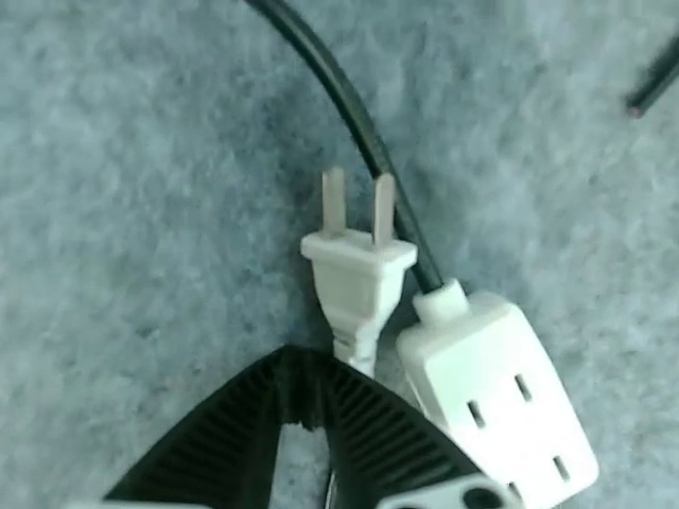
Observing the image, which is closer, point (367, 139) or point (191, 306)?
point (367, 139)

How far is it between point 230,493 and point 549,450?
2.75 inches

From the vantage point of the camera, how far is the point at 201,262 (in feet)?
0.367

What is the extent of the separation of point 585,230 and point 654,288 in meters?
0.025

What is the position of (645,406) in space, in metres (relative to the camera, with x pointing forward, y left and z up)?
(0.128, -0.079, -0.040)

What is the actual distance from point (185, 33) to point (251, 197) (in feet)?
0.122

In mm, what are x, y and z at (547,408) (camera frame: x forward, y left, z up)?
(105, -43, -34)

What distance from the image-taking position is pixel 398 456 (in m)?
0.087

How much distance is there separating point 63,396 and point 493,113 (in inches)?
4.79

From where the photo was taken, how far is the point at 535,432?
106mm

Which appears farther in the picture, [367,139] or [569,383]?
[569,383]

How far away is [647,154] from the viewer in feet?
0.377

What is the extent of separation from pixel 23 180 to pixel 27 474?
73mm

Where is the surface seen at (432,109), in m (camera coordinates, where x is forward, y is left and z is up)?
(0.109, -0.019, 0.033)

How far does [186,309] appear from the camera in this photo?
11.4 cm

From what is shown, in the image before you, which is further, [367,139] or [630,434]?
[630,434]

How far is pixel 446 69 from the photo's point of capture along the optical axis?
0.353 ft

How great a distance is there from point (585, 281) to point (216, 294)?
0.297 ft

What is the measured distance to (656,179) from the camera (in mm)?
116

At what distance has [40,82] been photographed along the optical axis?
0.102 metres

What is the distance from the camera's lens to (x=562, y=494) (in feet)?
0.360
